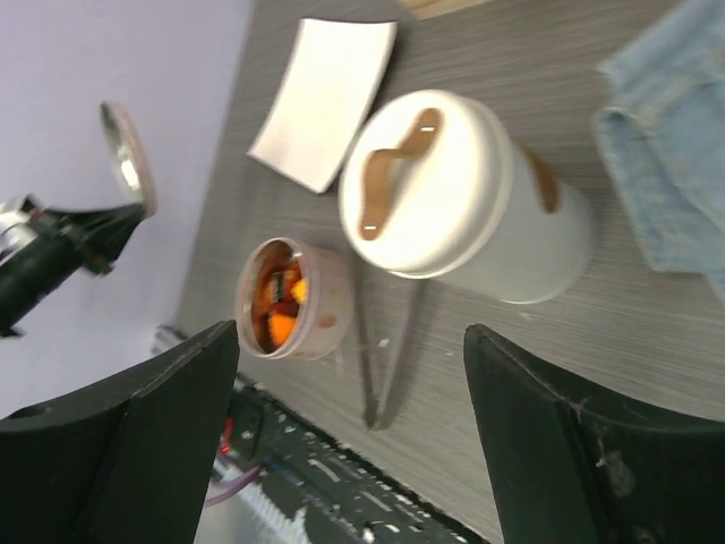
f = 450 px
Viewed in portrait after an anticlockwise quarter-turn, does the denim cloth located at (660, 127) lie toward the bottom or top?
top
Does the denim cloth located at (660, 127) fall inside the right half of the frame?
yes
